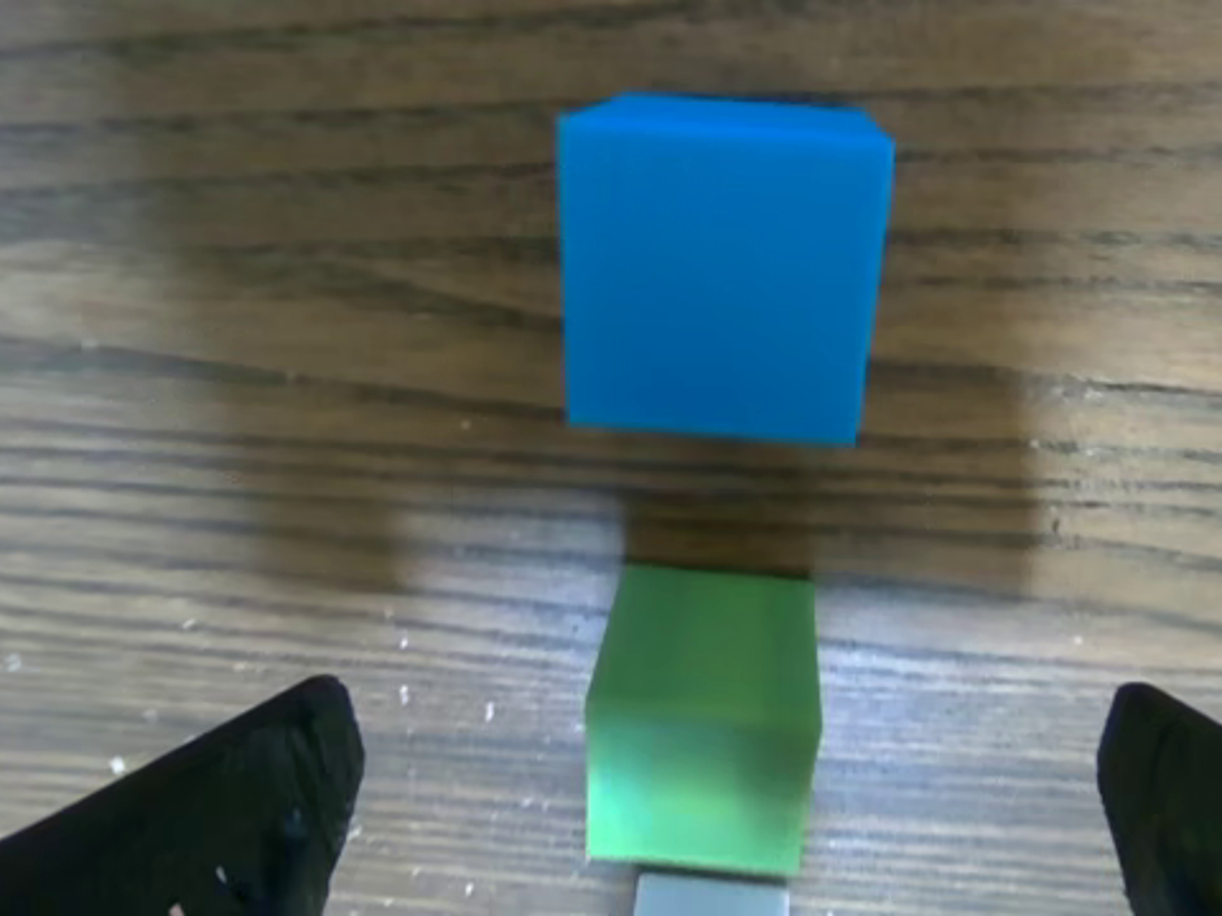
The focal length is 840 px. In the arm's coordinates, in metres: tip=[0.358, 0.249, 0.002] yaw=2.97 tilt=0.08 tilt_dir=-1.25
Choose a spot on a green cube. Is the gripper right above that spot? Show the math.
Green cube: at (701, 700)
Spot straight below the gripper: (731, 722)
Error right in the image ≈ -0.003 m
Error up in the image ≈ 0.007 m
Image right, in the arm's axes = (cos(yaw), sin(yaw)) = (cos(2.97), sin(2.97)) = (-0.985, 0.171)
Image up, in the arm's axes = (-sin(yaw), cos(yaw)) = (-0.171, -0.985)
Move = error right × image right + error up × image up = -0.003 × (-0.985, 0.171) + 0.007 × (-0.171, -0.985) = (0.002, -0.007) m
New position = tip + move = (0.358, 0.249) + (0.002, -0.007) = (0.360, 0.242) m
Length of the move = √(0.002² + (-0.007)²) = 0.007 m
Lined up (within 0.02 m)? 0.007 < 0.02, so yes
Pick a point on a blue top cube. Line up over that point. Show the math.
Blue top cube: at (724, 194)
Spot straight below the gripper: (731, 722)
Error right in the image ≈ -0.001 m
Error up in the image ≈ 0.061 m
Image right, in the arm's axes = (cos(yaw), sin(yaw)) = (cos(2.97), sin(2.97)) = (-0.985, 0.171)
Image up, in the arm's axes = (-sin(yaw), cos(yaw)) = (-0.171, -0.985)
Move = error right × image right + error up × image up = -0.001 × (-0.985, 0.171) + 0.061 × (-0.171, -0.985) = (-0.009, -0.060) m
New position = tip + move = (0.358, 0.249) + (-0.009, -0.060) = (0.349, 0.189) m
Length of the move = √((-0.009)² + (-0.060)²) = 0.061 m
Lined up before moving (within 0.02 m)? 0.061 ≥ 0.02, so no
